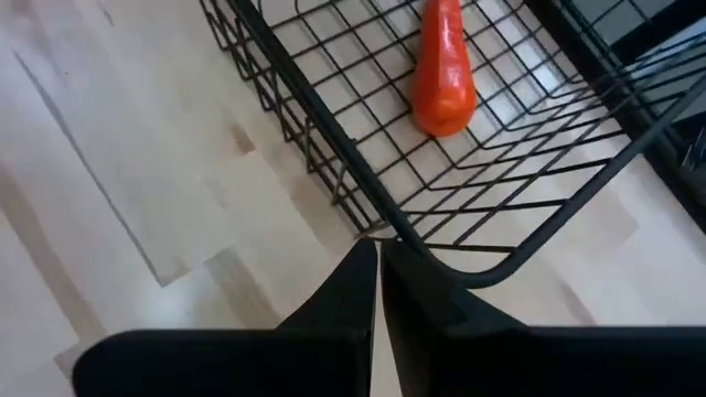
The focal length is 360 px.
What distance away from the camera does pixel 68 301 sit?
0.187m

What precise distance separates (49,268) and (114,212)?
0.135 ft

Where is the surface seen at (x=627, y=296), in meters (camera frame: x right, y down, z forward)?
(0.206, 0.075, 0.267)

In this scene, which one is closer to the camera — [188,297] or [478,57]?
[188,297]

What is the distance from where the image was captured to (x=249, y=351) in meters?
0.036

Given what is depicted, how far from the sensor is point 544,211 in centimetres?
27.1

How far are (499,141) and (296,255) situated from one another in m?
0.175

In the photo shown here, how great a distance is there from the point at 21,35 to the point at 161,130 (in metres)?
0.099

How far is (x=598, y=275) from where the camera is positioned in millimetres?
266

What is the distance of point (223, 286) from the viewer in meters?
0.206

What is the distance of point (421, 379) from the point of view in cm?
6.8

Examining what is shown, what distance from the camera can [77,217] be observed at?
0.197 metres

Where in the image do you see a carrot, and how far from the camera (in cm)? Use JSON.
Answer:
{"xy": [444, 64], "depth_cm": 23.6}

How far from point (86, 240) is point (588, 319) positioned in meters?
0.326

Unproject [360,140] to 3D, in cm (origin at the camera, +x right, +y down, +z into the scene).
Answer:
(0.5, -3.8, 24.7)

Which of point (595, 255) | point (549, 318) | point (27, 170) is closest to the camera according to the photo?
point (27, 170)

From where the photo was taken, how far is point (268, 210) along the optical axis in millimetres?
223

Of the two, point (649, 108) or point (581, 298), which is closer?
point (581, 298)
